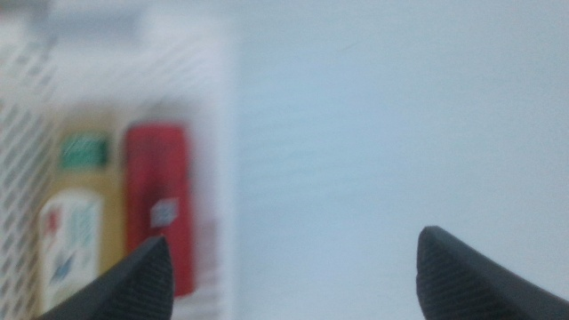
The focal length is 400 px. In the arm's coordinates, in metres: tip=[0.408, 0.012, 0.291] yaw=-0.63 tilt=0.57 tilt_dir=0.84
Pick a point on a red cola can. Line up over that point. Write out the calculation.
Red cola can: at (161, 204)
Going straight down, the gripper lands at: (275, 248)
Error right in the image ≈ -0.090 m
Error up in the image ≈ 0.038 m
Image right, in the arm's axes = (cos(yaw), sin(yaw)) = (cos(-0.63), sin(-0.63)) = (0.808, -0.589)
Image up, in the arm's axes = (-sin(yaw), cos(yaw)) = (0.589, 0.808)
Move = error right × image right + error up × image up = -0.090 × (0.808, -0.589) + 0.038 × (0.589, 0.808) = (-0.050, 0.084) m
Goal = tip + move = (0.408, 0.012) + (-0.050, 0.084) = (0.358, 0.096) m
Length of the move = √((-0.050)² + 0.084²) = 0.098 m
Lined up before the move (within 0.02 m)? 0.098 ≥ 0.02, so no
